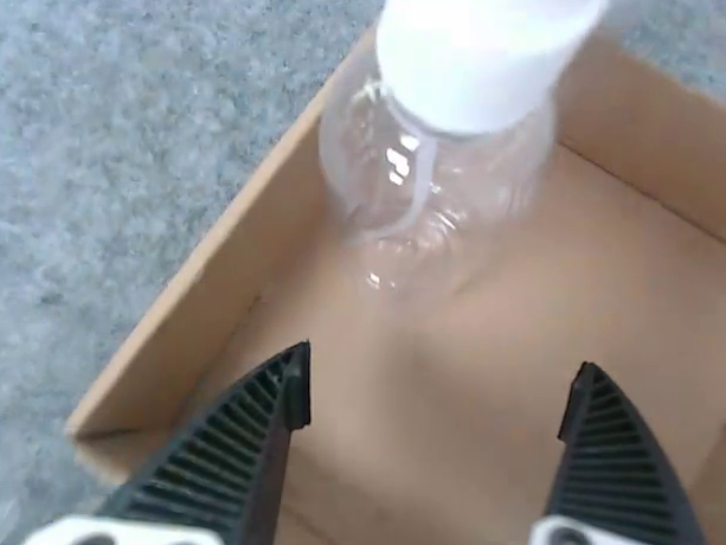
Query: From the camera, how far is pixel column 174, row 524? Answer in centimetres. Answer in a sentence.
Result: Relative to the camera, pixel column 174, row 524 sits at a depth of 7.9cm.
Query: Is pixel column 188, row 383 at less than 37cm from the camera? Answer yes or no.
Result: yes
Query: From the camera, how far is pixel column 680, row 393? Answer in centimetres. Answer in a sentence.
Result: Pixel column 680, row 393 has a depth from the camera of 17.0cm.
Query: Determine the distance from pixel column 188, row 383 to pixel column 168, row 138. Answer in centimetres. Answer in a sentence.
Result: The distance from pixel column 188, row 383 to pixel column 168, row 138 is 8.9cm.
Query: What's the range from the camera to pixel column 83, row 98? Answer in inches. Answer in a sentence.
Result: Relative to the camera, pixel column 83, row 98 sits at a depth of 7.9in.
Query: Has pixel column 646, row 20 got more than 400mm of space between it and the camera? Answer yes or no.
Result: no
